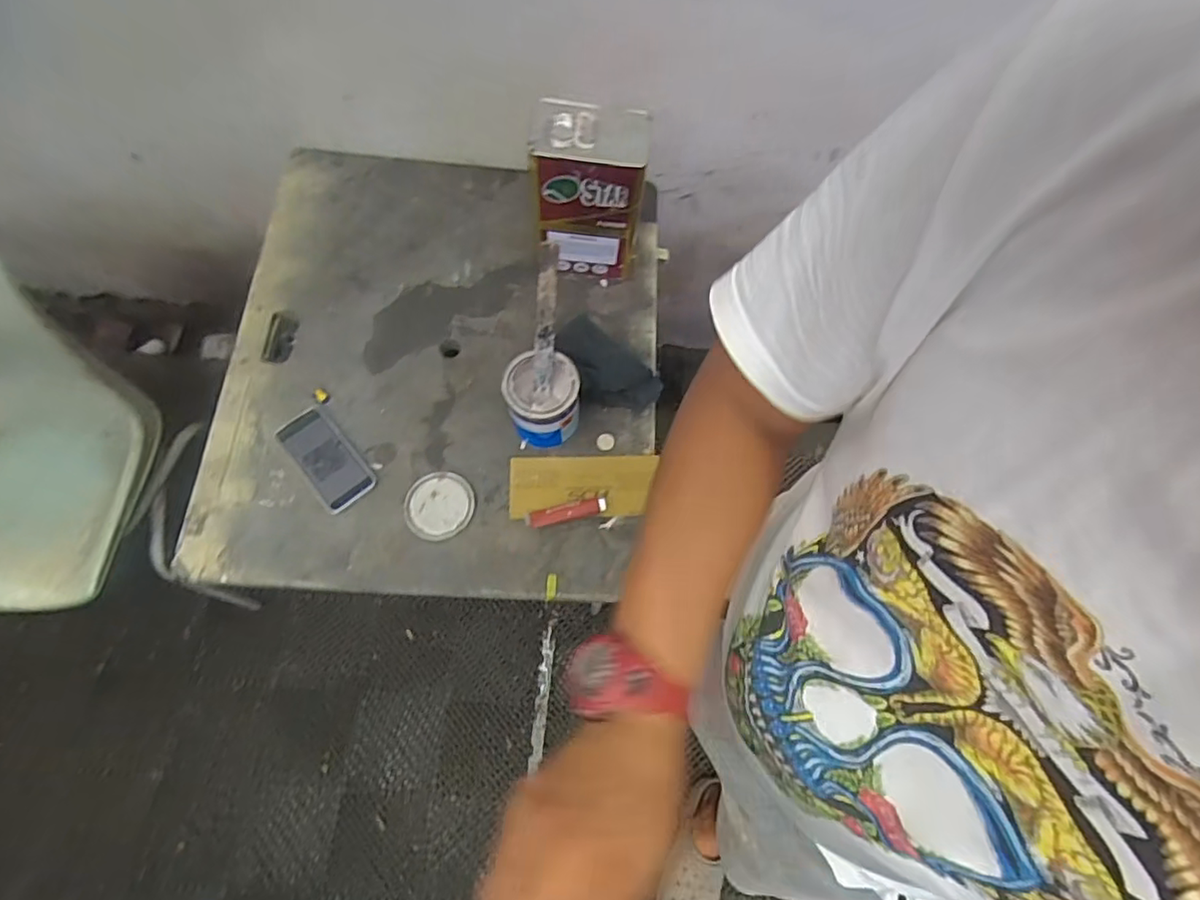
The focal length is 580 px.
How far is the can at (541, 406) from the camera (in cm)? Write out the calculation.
Endpoints: (533, 350), (533, 447)
True span ≈ 14.4 cm
Apparent span = 447 - 350 = 97 px
Depth = focal length · true span / apparent span = 580 · 14.4 / 97 = 86.1 cm
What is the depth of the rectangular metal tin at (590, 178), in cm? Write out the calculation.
Endpoints: (589, 104), (590, 274)
True span ≈ 26.8 cm
Apparent span = √((590 - 589)² + (274 - 104)²) = 170 px
Depth = focal length · true span / apparent span = 580 · 26.8 / 170 = 91.4 cm
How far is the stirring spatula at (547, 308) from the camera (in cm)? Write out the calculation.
Endpoints: (548, 241), (542, 394)
True span ≈ 20.6 cm
Apparent span = √((548 - 542)² + (394 - 241)²) = 153 px
Depth = focal length · true span / apparent span = 580 · 20.6 / 153 = 78.1 cm
